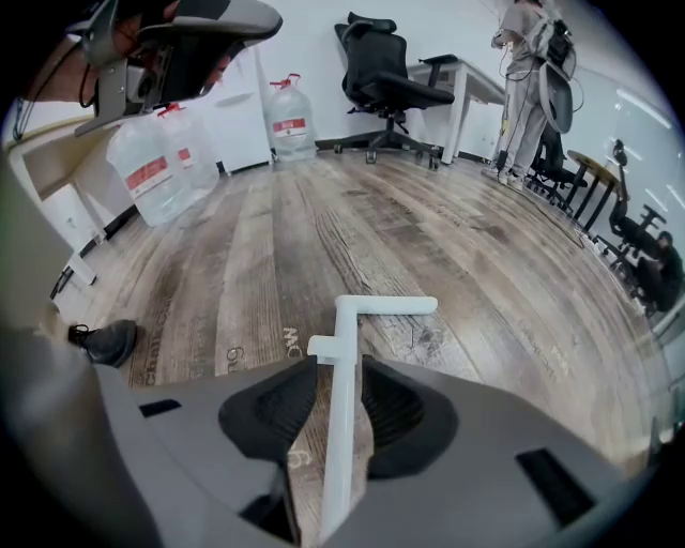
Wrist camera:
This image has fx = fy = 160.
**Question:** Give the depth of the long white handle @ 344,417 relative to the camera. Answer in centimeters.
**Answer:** 10.4 cm

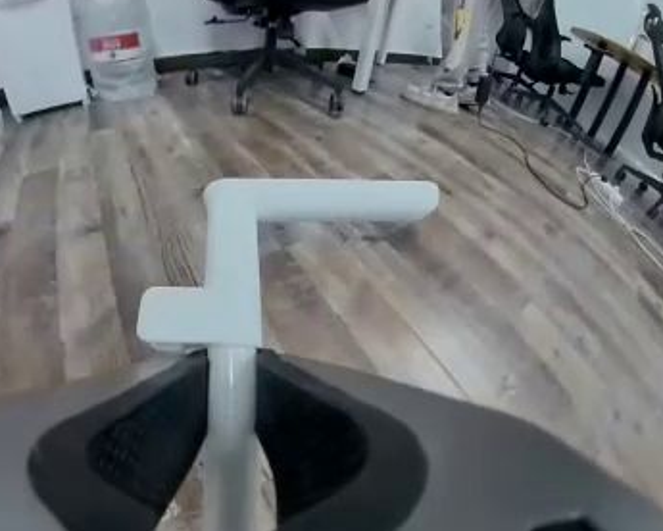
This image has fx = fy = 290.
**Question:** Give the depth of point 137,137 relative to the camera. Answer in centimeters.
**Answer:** 62.9 cm

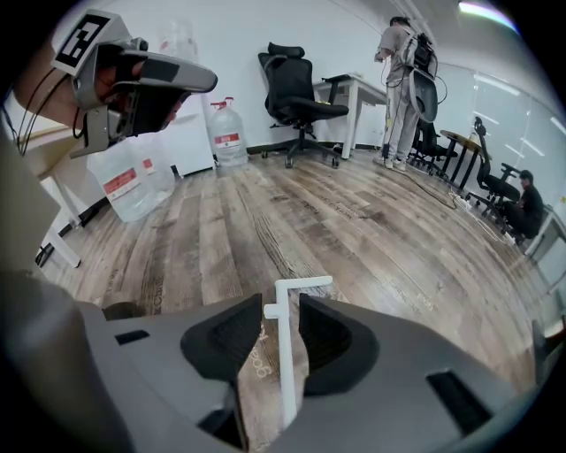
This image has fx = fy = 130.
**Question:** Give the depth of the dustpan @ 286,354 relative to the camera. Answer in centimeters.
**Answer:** 16.5 cm

